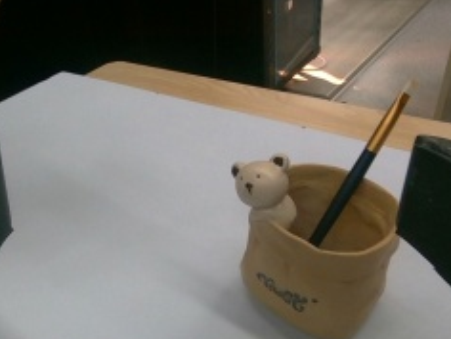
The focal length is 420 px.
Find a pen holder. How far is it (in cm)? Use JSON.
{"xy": [318, 284], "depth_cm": 21.0}
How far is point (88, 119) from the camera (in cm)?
50.4
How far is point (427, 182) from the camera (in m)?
0.09
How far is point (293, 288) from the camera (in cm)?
22.2
